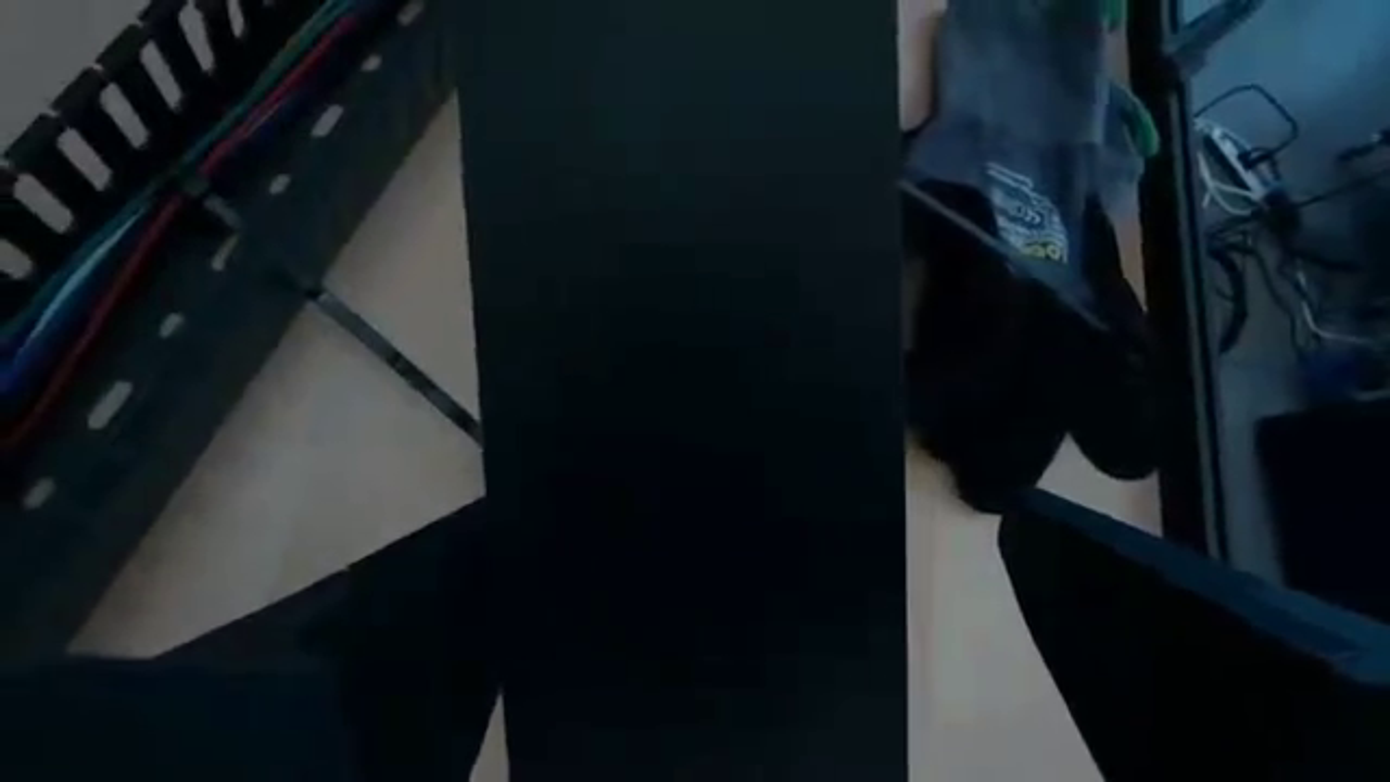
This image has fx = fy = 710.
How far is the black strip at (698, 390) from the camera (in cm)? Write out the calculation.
Physical size ≈ 4.9 cm
Endpoints: (482, 395), (901, 387)
Size in the image = sqrt((901 - 482)^2 + (395 - 387)^2) = 419 px
Distance from the camera = focal length * physical size / size in the image = 710 * 4.9 / 419 = 8.3 cm
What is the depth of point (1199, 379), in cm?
32.5
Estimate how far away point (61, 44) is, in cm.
19.6
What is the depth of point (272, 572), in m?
0.188
